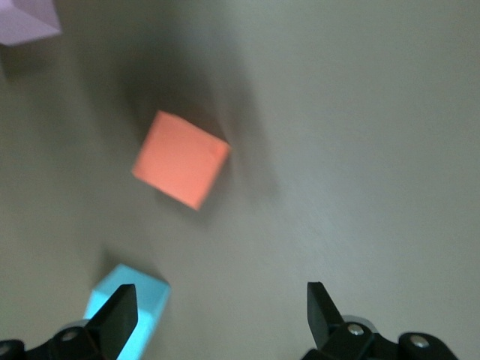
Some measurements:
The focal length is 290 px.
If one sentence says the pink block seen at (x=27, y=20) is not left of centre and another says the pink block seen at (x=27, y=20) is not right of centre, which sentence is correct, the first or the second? the second
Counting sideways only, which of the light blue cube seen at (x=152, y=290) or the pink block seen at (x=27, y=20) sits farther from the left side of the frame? the light blue cube
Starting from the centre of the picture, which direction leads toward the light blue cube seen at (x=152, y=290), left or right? left
